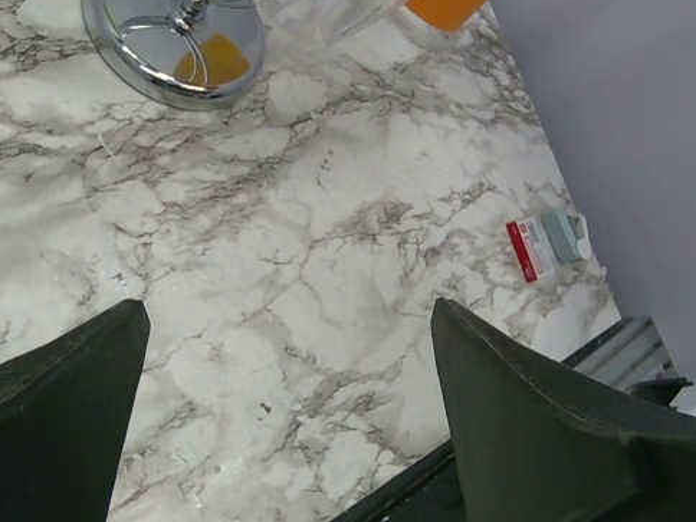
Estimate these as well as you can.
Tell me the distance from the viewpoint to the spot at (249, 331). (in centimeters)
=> About 41 centimeters.
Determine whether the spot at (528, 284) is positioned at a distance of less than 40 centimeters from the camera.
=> No.
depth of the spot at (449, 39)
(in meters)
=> About 0.68 meters.
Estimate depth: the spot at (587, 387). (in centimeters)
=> About 9 centimeters.
